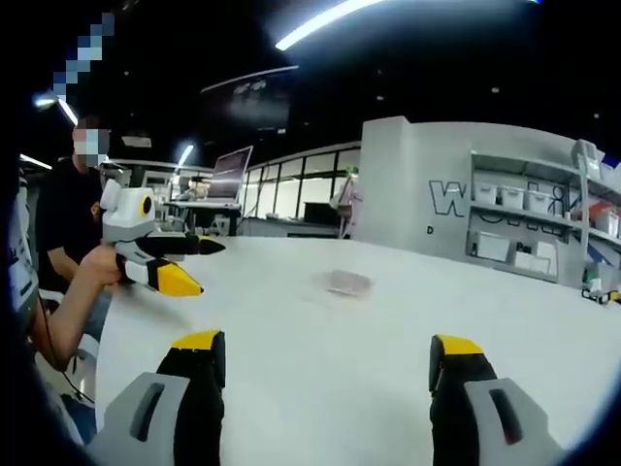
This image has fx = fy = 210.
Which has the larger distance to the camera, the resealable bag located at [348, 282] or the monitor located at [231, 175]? the monitor
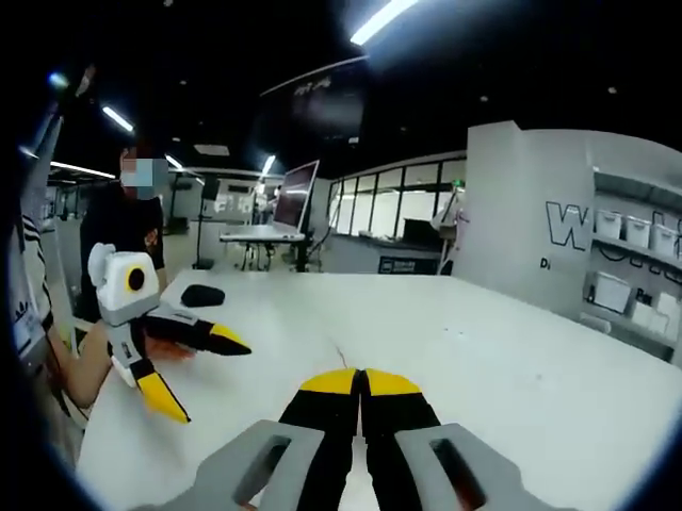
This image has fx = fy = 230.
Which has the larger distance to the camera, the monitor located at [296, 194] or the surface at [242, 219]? the surface at [242, 219]
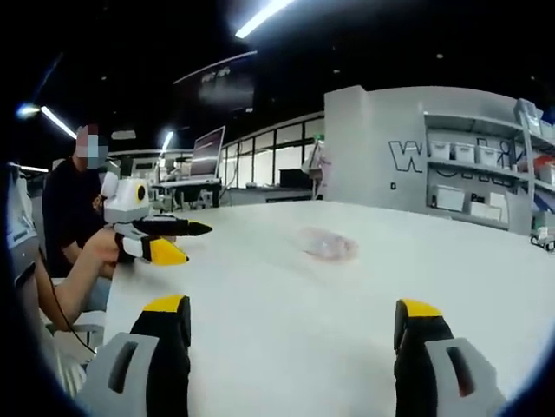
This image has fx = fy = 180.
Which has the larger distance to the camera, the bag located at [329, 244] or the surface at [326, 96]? the surface at [326, 96]
